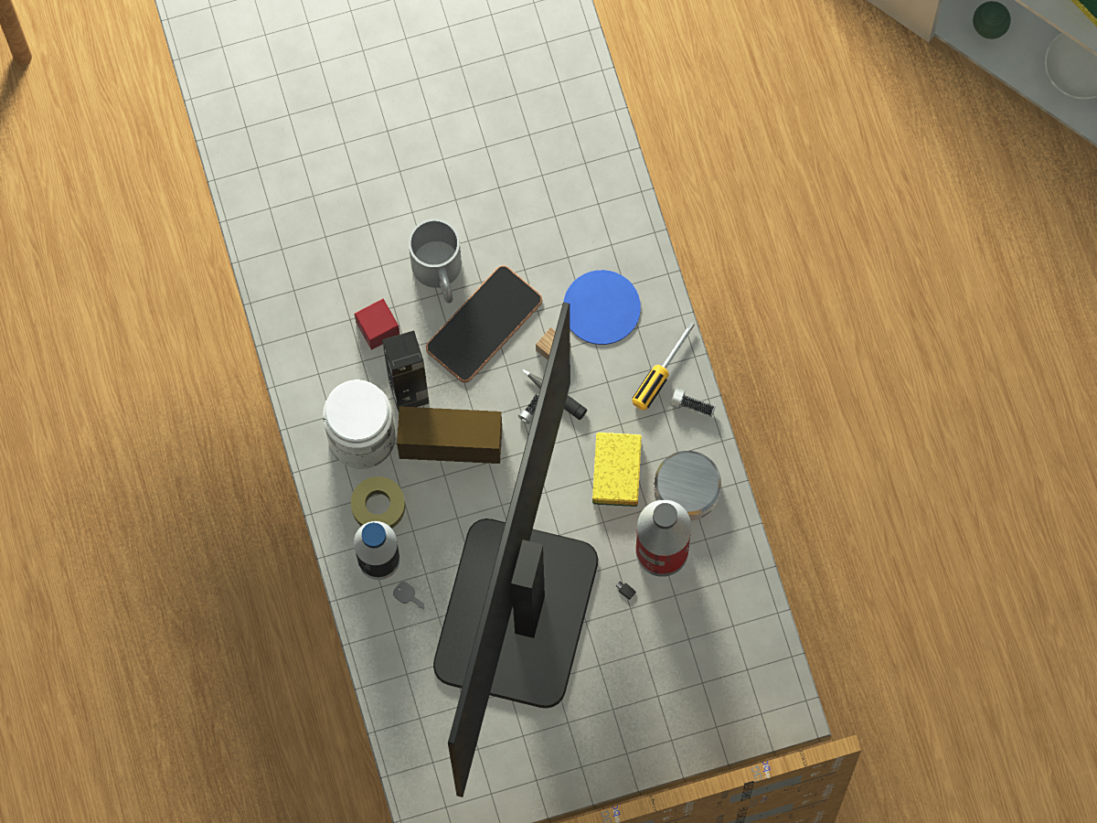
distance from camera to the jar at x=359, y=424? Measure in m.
4.76
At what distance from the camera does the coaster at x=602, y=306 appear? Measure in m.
4.93
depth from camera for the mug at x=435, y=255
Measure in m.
4.95
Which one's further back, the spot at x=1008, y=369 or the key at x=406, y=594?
spot at x=1008, y=369
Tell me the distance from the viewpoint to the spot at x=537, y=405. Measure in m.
4.40
